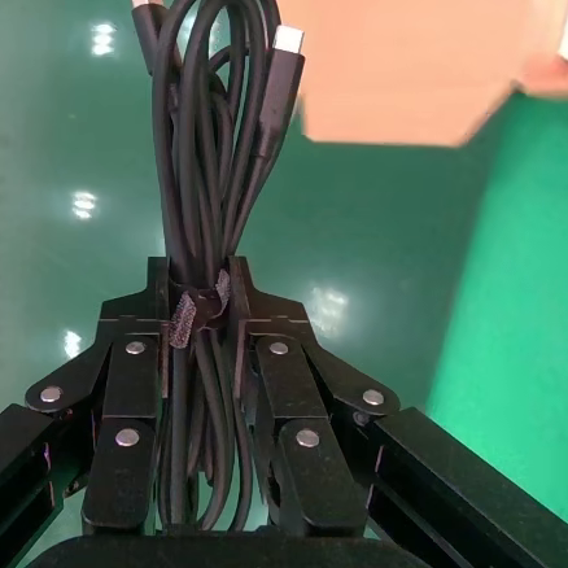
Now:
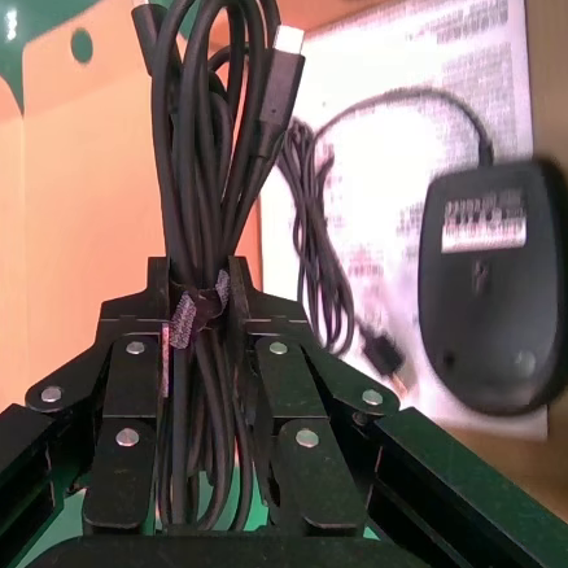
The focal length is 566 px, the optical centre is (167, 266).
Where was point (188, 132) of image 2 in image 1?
moved
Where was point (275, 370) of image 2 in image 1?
on the gripper
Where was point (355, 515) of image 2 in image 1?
on the gripper
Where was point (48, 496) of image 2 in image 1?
on the gripper
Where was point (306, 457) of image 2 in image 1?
on the gripper
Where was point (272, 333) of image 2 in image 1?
on the gripper
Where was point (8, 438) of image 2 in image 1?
on the gripper
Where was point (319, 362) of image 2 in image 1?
on the gripper
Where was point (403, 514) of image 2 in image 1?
on the gripper
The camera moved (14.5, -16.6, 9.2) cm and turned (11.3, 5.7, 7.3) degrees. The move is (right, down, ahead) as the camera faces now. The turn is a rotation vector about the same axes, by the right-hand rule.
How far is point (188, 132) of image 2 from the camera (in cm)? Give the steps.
In image 1: it moved, so can't triangulate
Depth ≈ 14.2 cm
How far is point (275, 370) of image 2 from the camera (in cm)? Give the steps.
In image 1: it moves with the camera, so can't triangulate
Depth ≈ 11.3 cm
